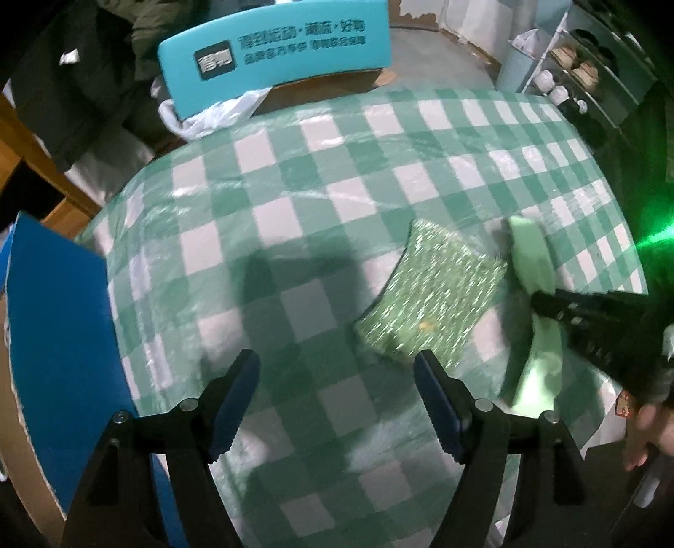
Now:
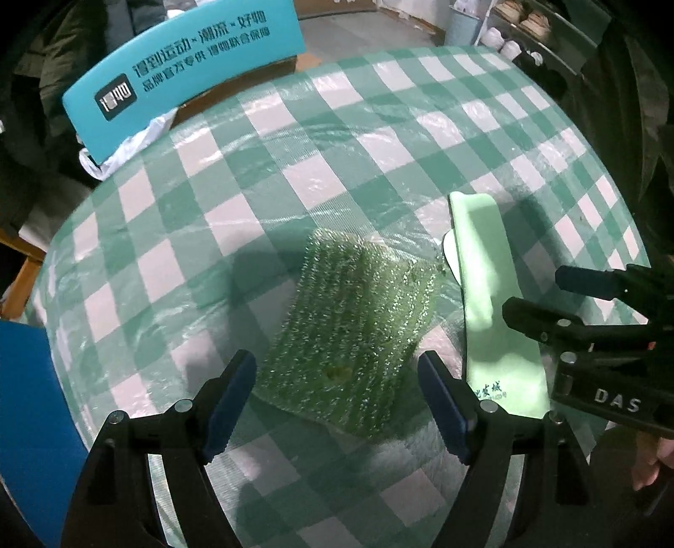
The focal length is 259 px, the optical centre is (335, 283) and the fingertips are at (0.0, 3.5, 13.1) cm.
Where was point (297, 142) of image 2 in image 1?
[404, 149]
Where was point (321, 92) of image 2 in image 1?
[423, 114]
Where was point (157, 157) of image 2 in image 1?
[280, 126]
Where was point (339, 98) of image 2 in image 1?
[436, 122]
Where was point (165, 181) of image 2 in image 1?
[288, 148]
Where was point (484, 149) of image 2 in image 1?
[534, 187]
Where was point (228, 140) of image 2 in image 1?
[349, 131]
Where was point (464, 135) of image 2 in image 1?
[521, 172]
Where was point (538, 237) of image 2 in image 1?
[565, 261]
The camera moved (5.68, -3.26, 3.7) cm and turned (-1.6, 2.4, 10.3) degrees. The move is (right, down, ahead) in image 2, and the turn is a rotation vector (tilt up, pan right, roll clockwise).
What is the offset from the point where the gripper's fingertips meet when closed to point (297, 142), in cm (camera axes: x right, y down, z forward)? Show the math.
Match in image 1: (404, 149)
Lens distortion: too large to triangulate
Depth ≈ 16.1 cm
Right of the camera ≈ -2.7 cm
Down from the camera ≈ -9.9 cm
Offset = (right, down, depth) - fingertips = (-2.7, -9.9, 16.1) - (0.0, 3.5, 13.1) = (-2.7, -13.4, 3.0) cm
Is that point where the fingertips would close? no
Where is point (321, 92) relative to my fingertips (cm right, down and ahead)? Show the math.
Match in image 1: (423, 114)
Lens distortion: too large to triangulate
Depth ≈ 16.4 cm
Right of the camera ≈ -1.1 cm
Down from the camera ≈ -15.1 cm
Offset = (right, down, depth) - fingertips = (-1.1, -15.1, 16.4) - (0.0, 3.5, 13.1) = (-1.1, -18.6, 3.3) cm
Is that point where the fingertips would close? no
